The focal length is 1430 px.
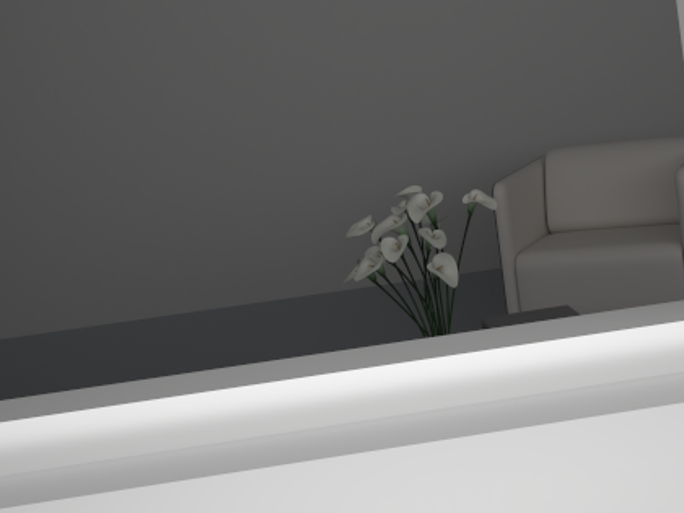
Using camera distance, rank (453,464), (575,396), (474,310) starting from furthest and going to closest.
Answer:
(474,310)
(453,464)
(575,396)

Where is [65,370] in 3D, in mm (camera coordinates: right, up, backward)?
(-1193, -476, -6483)

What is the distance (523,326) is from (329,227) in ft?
18.4

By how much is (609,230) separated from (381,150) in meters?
1.76

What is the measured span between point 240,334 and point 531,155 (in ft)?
5.98

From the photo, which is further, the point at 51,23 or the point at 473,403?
the point at 51,23

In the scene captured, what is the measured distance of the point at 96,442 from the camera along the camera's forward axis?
1717 mm

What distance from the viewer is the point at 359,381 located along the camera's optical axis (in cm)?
172

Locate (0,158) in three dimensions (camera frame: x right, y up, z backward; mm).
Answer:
(-1702, 493, -7284)

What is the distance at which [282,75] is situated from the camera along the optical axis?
24.0 ft

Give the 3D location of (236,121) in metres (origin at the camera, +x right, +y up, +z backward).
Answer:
(-0.53, 0.68, -7.32)

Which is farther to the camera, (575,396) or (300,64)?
(300,64)

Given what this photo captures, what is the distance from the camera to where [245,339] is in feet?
21.7

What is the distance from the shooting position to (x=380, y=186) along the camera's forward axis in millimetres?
7419

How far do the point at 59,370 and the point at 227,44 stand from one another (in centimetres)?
184

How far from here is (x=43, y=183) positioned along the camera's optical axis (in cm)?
732

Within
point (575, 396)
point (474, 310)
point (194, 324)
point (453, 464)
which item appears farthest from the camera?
point (194, 324)

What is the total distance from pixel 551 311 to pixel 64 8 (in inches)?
136

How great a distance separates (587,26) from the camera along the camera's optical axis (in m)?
7.36

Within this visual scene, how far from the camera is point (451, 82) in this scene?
24.1 ft

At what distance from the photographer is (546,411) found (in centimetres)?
166

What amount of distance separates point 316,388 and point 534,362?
0.26 meters

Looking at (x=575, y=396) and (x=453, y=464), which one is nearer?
(x=575, y=396)
